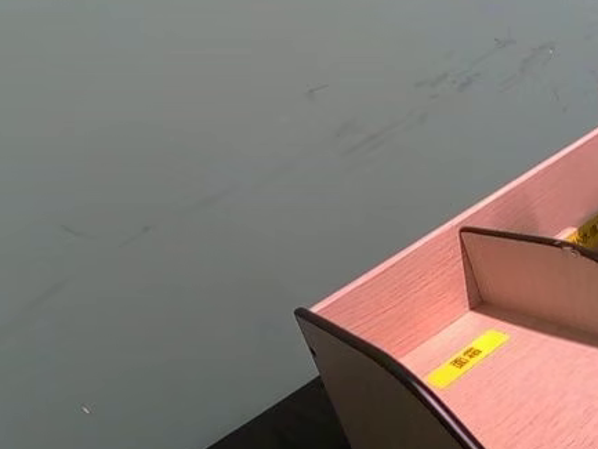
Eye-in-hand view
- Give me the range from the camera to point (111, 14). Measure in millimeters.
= 309
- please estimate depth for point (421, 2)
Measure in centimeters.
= 40.4
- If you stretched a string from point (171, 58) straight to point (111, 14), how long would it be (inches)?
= 1.7
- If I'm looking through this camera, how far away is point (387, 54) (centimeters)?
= 40.2
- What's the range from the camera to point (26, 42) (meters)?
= 0.293
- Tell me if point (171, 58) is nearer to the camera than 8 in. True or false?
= False
